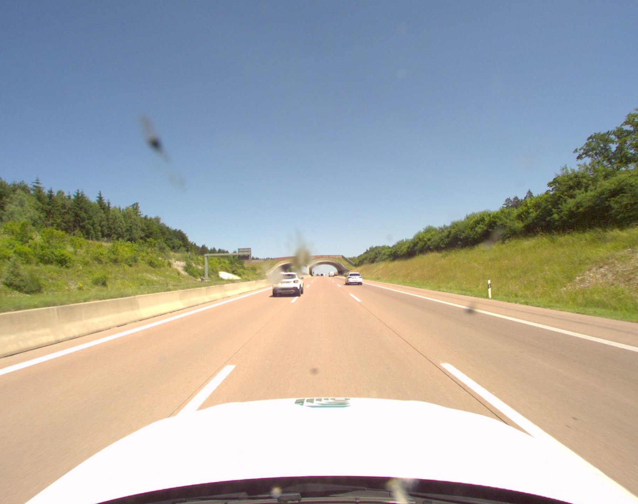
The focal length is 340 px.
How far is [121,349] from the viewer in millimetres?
6950

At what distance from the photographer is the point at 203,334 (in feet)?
28.0

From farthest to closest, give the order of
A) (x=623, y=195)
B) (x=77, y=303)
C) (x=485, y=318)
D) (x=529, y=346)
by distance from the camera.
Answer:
(x=623, y=195)
(x=485, y=318)
(x=77, y=303)
(x=529, y=346)

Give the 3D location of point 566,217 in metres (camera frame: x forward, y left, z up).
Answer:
(26.65, -19.18, 2.63)

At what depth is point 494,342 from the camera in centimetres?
696

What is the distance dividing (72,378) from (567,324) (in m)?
11.2

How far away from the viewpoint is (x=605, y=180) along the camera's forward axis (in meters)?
24.6

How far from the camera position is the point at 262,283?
36.0 m

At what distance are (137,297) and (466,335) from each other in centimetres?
1038

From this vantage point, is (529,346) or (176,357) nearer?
(176,357)

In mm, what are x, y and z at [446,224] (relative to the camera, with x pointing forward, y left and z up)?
(62437, -23149, 4782)

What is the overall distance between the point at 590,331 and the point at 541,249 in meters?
21.8

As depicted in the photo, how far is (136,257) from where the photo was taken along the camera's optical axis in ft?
217

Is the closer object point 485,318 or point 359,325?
point 359,325

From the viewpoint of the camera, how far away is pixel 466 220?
5146 centimetres

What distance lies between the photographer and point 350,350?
650cm

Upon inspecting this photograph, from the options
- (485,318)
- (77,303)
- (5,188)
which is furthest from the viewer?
(5,188)

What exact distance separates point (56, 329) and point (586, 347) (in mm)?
11388

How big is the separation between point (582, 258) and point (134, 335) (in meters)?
23.1

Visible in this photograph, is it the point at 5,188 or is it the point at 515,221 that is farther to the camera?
the point at 5,188

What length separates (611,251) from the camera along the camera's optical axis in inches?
754

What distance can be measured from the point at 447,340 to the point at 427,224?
231 ft

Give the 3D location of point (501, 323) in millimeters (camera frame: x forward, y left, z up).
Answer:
(9511, -5122, -1995)
